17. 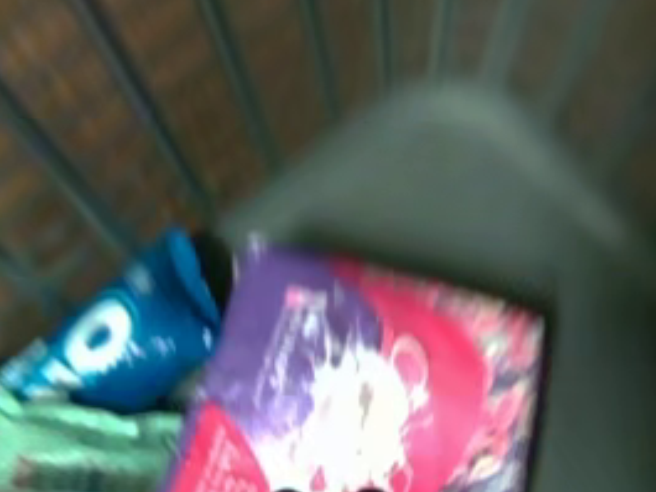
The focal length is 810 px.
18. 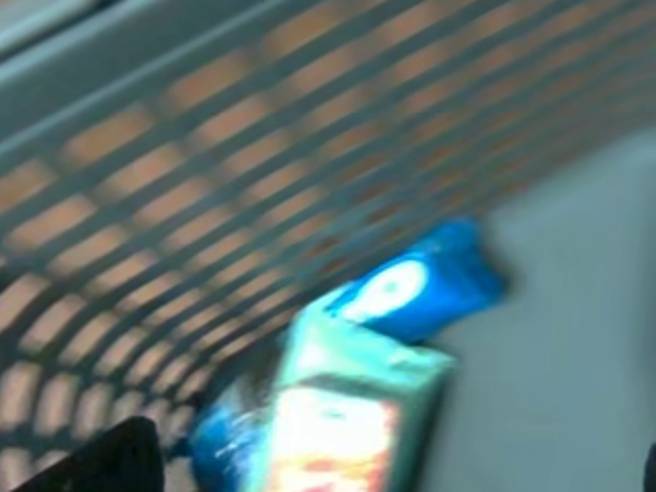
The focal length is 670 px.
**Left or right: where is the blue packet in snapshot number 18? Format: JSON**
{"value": "right"}

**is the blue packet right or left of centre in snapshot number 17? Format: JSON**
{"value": "left"}

